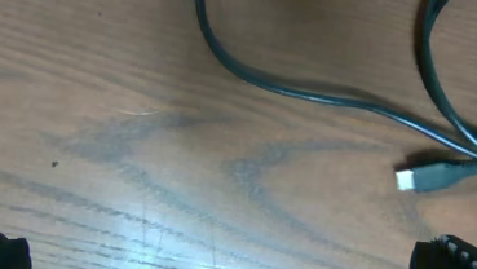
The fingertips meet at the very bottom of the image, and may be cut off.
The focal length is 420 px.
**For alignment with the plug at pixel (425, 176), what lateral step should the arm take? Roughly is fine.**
right by 14 cm

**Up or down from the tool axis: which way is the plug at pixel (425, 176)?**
down

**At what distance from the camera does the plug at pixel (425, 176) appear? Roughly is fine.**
28 cm

